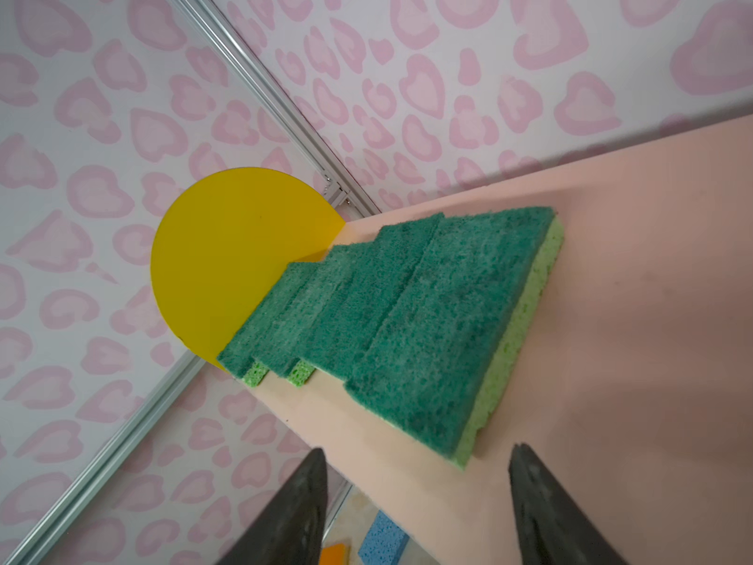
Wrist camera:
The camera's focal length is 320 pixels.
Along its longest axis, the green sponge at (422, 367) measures 0.109 metres.
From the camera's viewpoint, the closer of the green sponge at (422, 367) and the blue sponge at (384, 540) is the green sponge.
